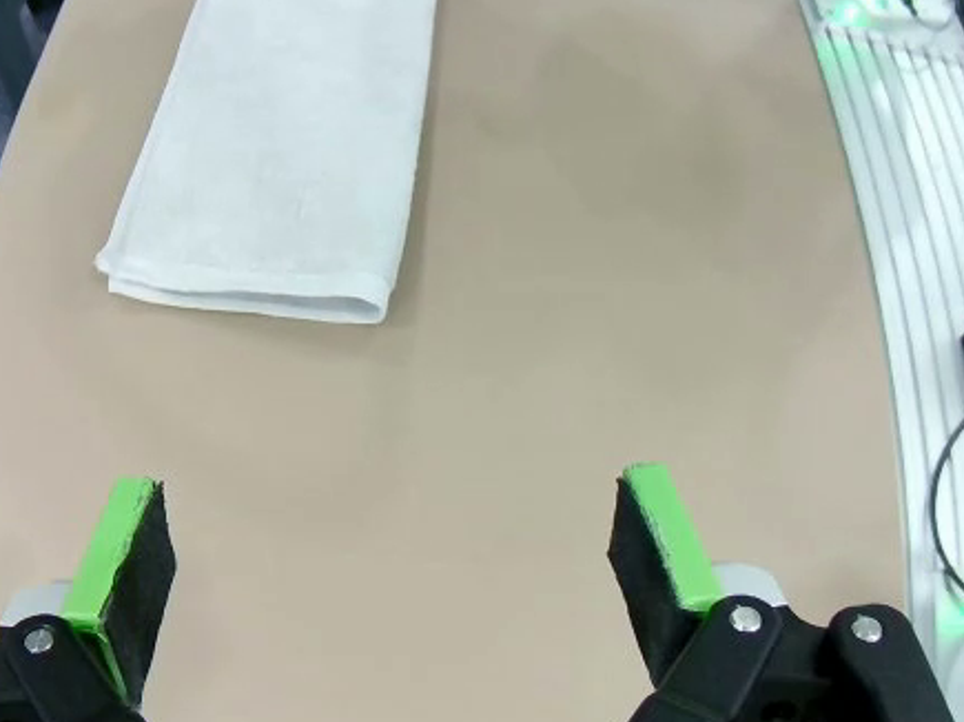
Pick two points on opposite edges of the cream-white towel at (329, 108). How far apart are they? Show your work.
Actual span ≈ 17.3 cm
Edges: (169, 83), (419, 122)
Span in the image = √((419 − 169)² + (122 − 83)²) = 253 px
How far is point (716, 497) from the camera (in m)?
0.417
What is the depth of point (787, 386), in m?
0.448
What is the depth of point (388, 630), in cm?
38.2
